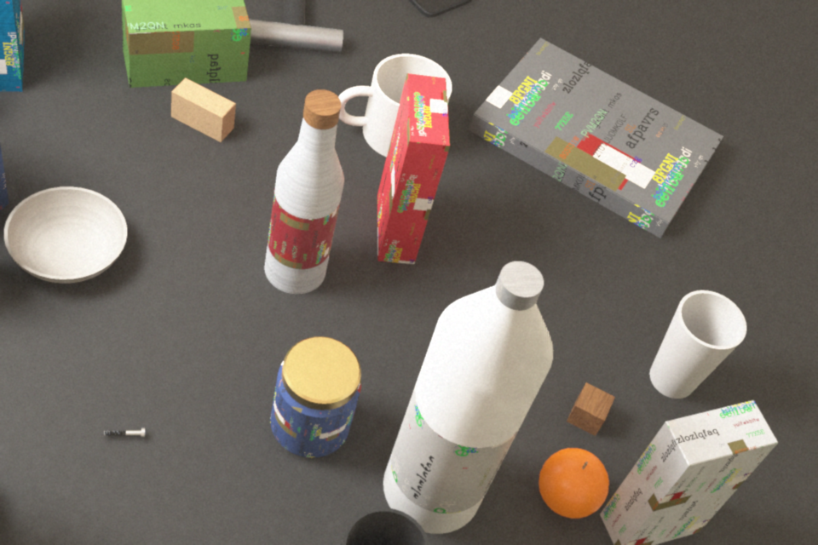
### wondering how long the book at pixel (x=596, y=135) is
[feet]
0.8 feet

